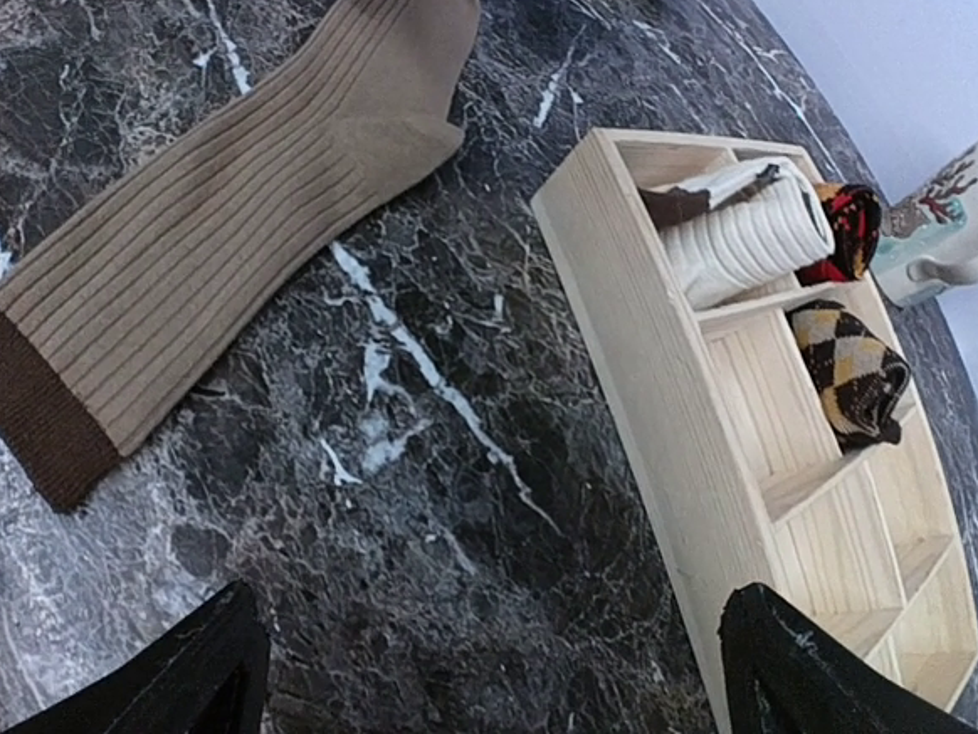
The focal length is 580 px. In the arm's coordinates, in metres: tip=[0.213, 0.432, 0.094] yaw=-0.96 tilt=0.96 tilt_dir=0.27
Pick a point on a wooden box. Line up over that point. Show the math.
Wooden box: at (753, 494)
Spot straight below the gripper: (386, 604)
Error right in the picture ≈ 0.102 m
Error up in the picture ≈ 0.031 m
Picture right, in the arm's axes = (cos(yaw), sin(yaw)) = (cos(-0.96), sin(-0.96)) = (0.574, -0.819)
Picture up, in the arm's axes = (-sin(yaw), cos(yaw)) = (0.819, 0.574)
Move = error right × picture right + error up × picture up = 0.102 × (0.574, -0.819) + 0.031 × (0.819, 0.574) = (0.084, -0.066) m
New position = tip + move = (0.213, 0.432) + (0.084, -0.066) = (0.297, 0.366) m
Length of the move = √(0.084² + (-0.066)²) = 0.107 m
Lined up before moving (within 0.02 m)? 0.107 ≥ 0.02, so no
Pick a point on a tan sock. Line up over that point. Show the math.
Tan sock: at (126, 304)
Spot straight below the gripper: (386, 604)
Error right in the picture ≈ -0.095 m
Error up in the picture ≈ 0.084 m
Picture right, in the arm's axes = (cos(yaw), sin(yaw)) = (cos(-0.96), sin(-0.96)) = (0.574, -0.819)
Picture up, in the arm's axes = (-sin(yaw), cos(yaw)) = (0.819, 0.574)
Move = error right × picture right + error up × picture up = -0.095 × (0.574, -0.819) + 0.084 × (0.819, 0.574) = (0.014, 0.126) m
New position = tip + move = (0.213, 0.432) + (0.014, 0.126) = (0.227, 0.558) m
Length of the move = √(0.014² + 0.126²) = 0.127 m
Lined up before moving (within 0.02 m)? 0.127 ≥ 0.02, so no
